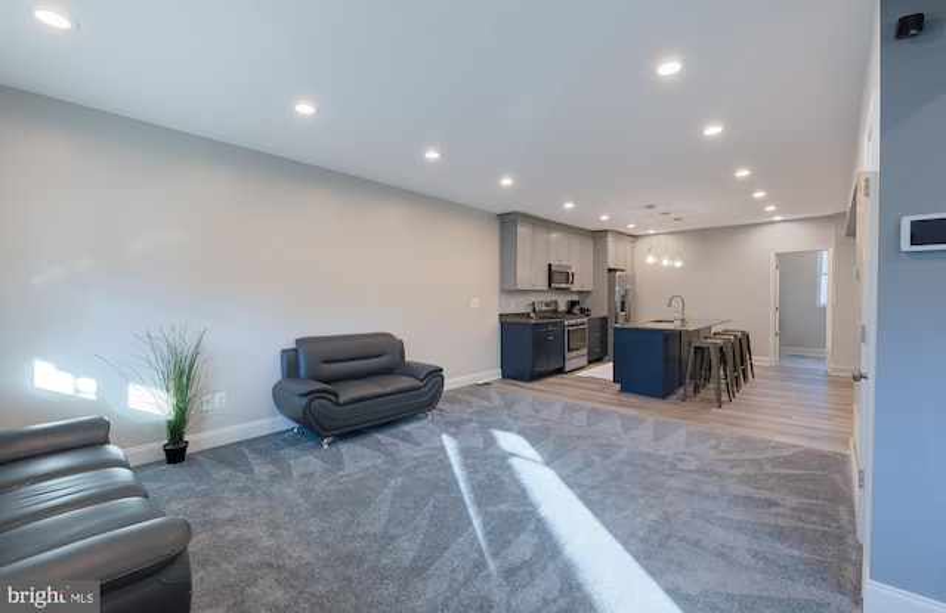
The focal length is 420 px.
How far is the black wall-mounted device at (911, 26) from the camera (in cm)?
162.1
